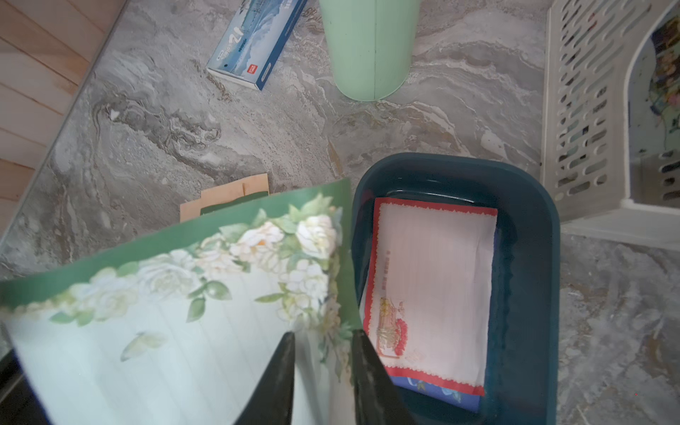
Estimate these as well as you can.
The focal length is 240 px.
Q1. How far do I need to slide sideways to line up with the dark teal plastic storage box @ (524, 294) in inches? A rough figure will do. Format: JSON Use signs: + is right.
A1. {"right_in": 7}

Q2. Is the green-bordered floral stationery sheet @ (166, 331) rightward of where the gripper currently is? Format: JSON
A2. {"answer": false}

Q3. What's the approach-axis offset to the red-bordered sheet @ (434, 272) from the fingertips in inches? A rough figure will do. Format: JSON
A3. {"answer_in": 6}

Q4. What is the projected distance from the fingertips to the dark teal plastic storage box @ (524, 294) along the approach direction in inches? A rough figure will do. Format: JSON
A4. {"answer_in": 4}

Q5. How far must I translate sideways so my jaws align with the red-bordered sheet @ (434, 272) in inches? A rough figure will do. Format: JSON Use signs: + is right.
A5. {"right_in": 5}

